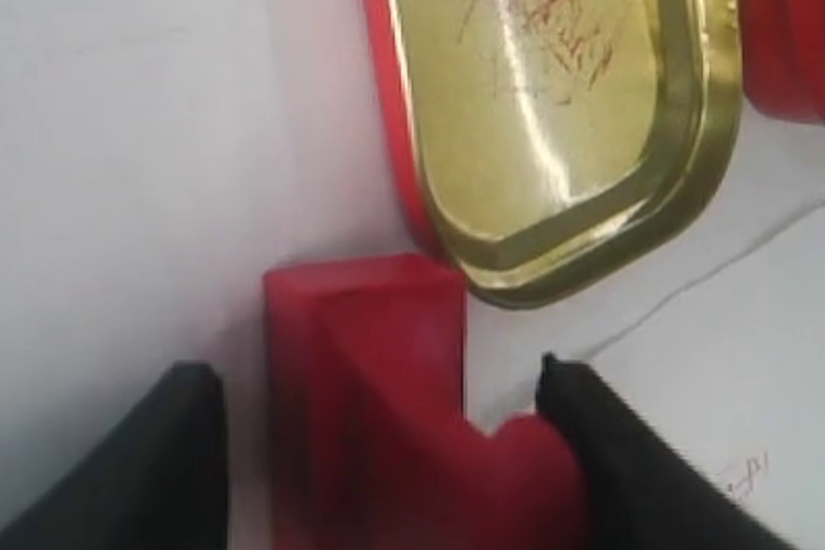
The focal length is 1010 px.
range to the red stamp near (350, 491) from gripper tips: 7 mm
